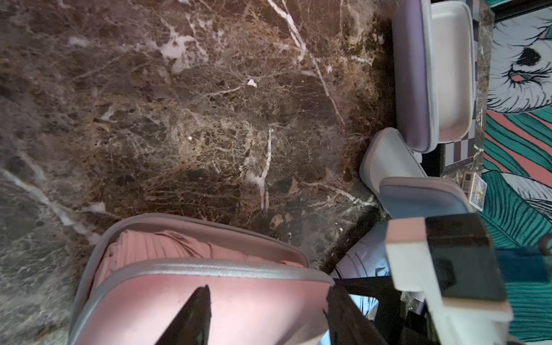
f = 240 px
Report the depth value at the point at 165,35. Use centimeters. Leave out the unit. 15.9
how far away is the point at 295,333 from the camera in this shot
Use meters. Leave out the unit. 0.171
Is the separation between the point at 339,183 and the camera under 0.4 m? Yes
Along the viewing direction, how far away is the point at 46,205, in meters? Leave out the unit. 0.131
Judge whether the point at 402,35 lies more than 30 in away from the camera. No
